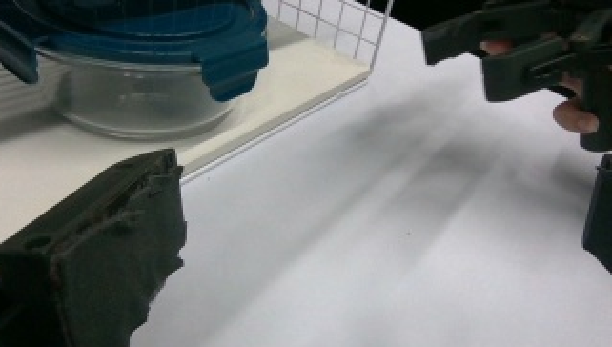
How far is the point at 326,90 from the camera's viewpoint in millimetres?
352

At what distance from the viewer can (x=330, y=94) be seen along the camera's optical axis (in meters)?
0.361

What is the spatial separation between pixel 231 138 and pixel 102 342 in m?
0.221

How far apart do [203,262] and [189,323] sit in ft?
0.110

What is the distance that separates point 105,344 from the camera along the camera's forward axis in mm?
68

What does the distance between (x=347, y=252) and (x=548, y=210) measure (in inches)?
6.82

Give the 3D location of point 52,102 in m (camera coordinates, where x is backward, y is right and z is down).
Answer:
(-0.257, -0.150, -0.043)

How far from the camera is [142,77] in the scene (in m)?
0.221

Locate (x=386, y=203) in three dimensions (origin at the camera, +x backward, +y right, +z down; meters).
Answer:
(-0.279, 0.055, 0.020)

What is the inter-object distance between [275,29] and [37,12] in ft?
0.792

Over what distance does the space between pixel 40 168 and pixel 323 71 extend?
0.231m

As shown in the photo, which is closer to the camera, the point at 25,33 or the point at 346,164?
the point at 25,33

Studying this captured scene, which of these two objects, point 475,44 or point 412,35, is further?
point 412,35

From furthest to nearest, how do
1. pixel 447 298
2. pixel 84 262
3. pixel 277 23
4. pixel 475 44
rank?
pixel 277 23 > pixel 475 44 > pixel 447 298 > pixel 84 262

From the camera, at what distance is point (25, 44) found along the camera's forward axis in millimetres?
202

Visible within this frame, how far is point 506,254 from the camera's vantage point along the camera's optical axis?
0.854 feet

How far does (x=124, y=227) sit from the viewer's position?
0.072m

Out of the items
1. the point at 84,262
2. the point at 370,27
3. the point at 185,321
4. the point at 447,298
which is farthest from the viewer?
the point at 370,27

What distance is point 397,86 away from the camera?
0.412 metres

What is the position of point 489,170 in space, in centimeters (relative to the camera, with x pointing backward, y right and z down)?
(-32.8, 15.1, -0.2)

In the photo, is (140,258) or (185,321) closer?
(140,258)

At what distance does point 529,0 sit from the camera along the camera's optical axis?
0.259 m

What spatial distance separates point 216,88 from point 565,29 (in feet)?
0.698
